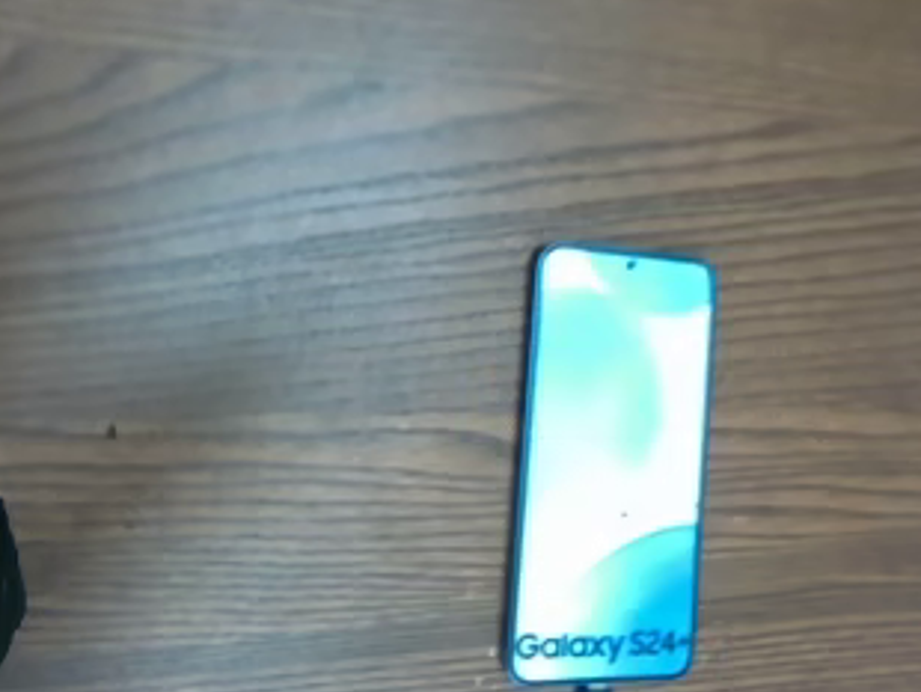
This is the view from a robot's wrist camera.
<question>how long the phone in real life
[centimetres]</question>
<answer>15.5 centimeters.</answer>
